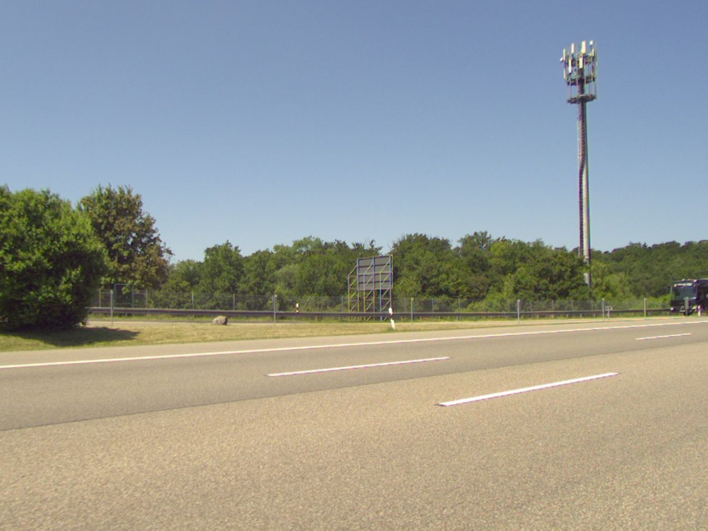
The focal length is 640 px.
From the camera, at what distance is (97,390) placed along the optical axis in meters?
9.00

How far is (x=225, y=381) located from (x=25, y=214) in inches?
597

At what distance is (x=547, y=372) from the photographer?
13.1 metres

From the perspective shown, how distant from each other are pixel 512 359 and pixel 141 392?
938cm

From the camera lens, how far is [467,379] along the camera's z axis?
456 inches

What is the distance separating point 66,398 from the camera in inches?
324

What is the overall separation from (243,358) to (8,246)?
1207 cm

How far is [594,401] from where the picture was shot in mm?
9611

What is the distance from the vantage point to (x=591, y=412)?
8.72 meters

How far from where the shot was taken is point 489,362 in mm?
14573

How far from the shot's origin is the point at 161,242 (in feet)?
142

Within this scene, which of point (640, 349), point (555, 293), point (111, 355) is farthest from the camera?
point (555, 293)

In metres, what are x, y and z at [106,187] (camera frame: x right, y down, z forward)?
(-16.88, -5.19, 41.79)

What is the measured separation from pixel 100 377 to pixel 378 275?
42.6m

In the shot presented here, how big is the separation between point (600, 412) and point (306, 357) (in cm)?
744

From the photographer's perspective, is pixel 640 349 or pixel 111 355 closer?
pixel 111 355

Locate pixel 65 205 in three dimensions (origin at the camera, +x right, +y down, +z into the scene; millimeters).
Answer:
(-11295, -2302, 23684)

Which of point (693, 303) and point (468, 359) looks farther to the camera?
point (693, 303)

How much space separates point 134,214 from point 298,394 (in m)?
37.0

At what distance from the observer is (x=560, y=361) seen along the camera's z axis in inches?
600

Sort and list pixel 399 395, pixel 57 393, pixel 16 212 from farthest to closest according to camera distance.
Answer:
1. pixel 16 212
2. pixel 399 395
3. pixel 57 393

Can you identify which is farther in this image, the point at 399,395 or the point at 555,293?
the point at 555,293

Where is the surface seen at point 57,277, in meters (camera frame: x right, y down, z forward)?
(-11.12, 0.40, 22.56)
